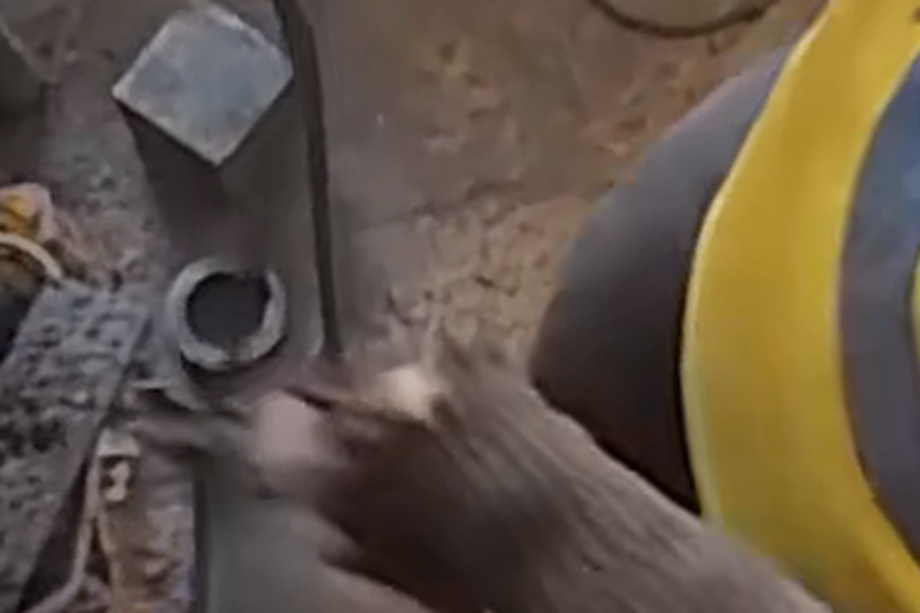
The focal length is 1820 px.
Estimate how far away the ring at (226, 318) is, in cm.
131.2
